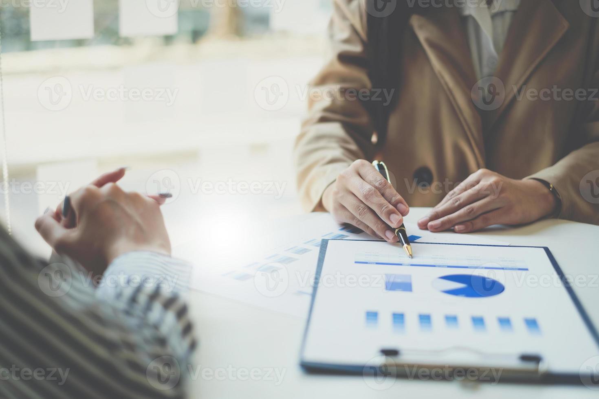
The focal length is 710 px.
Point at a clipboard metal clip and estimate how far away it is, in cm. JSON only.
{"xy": [457, 364], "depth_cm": 52.2}
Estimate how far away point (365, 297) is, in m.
0.610
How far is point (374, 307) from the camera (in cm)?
59.3
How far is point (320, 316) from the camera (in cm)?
58.5
